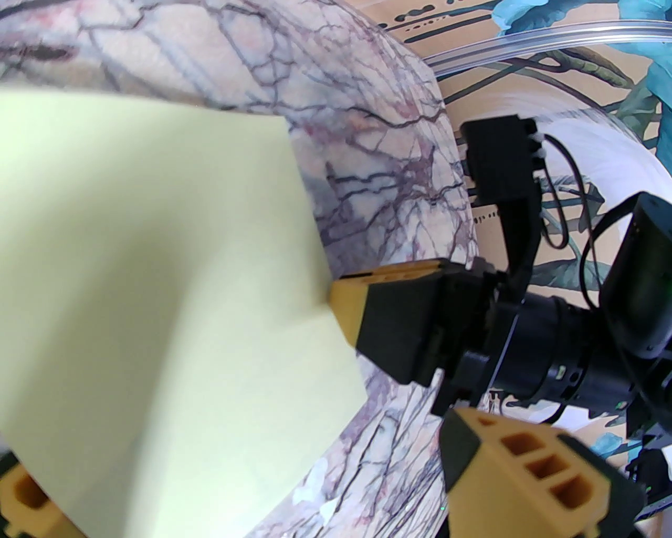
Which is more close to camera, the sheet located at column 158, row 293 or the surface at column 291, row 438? sheet located at column 158, row 293
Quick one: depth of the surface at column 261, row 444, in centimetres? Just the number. 15.6
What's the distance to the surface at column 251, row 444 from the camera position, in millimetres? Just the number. 152
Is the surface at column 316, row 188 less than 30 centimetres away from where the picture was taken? yep
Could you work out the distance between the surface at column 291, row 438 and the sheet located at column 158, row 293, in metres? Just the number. 0.108
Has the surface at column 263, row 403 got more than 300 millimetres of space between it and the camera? nope
